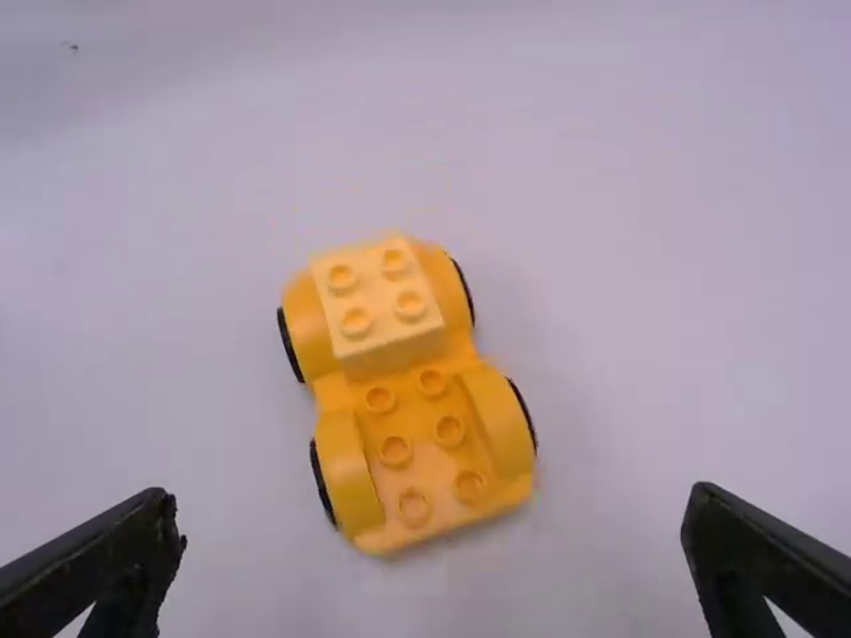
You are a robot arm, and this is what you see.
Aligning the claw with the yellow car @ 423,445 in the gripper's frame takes 0.2 cm left and 2.1 cm down.
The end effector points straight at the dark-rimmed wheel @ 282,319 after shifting 4.6 cm left and 0.4 cm up.
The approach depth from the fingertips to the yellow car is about 4.6 cm.
